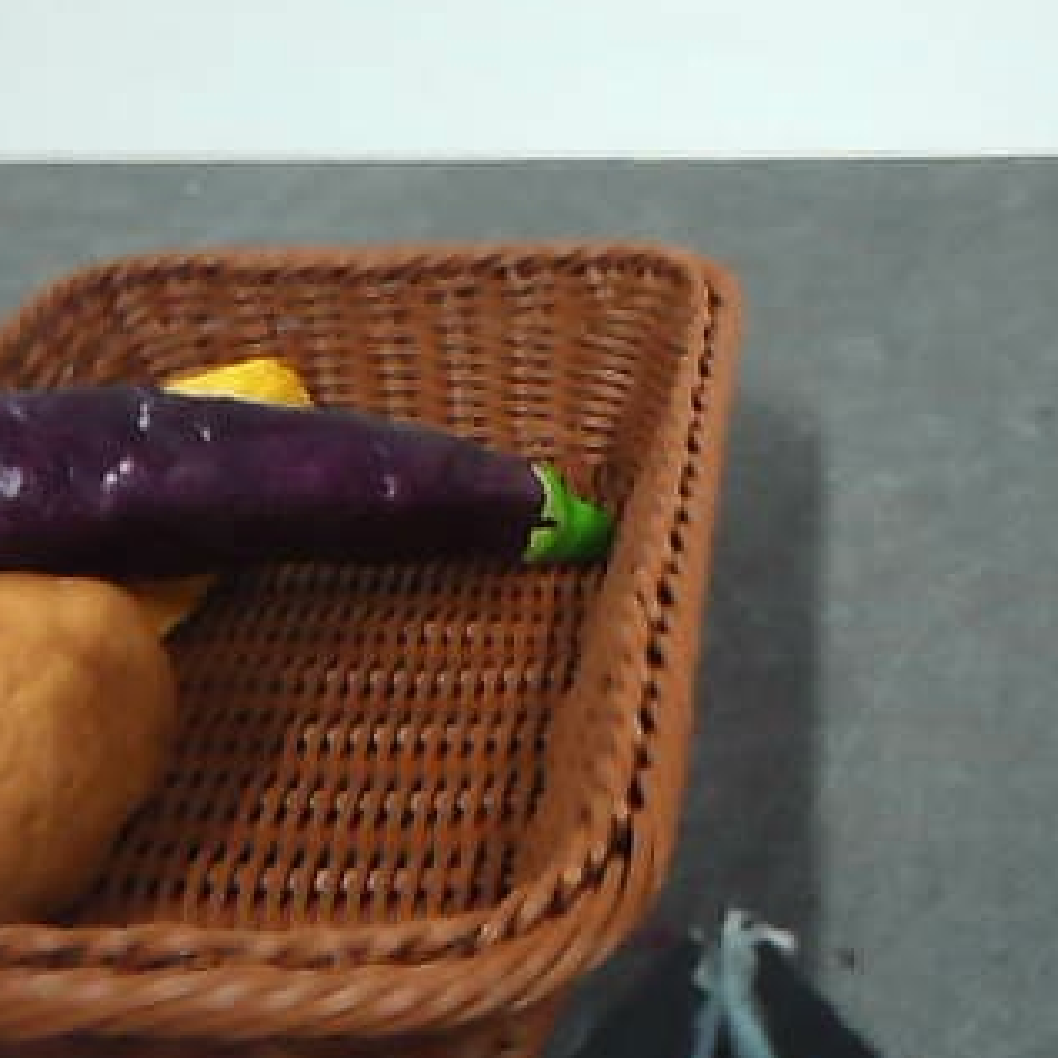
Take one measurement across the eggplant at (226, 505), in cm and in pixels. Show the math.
Real size: about 3.5 cm
Endpoints: (226, 398), (226, 565)
Apparent size = 565 - 398 = 167 px
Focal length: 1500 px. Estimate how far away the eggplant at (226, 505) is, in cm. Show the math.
Distance from the camera = focal length * real size / apparent size = 1500 * 3.5 / 167 = 31.4 cm
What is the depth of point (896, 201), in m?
0.649
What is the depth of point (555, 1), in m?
0.666
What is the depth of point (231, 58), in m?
0.690
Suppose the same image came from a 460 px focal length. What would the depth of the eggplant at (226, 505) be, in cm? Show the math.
Distance from the camera = focal length * real size / apparent size = 460 * 3.5 / 167 = 9.6 cm
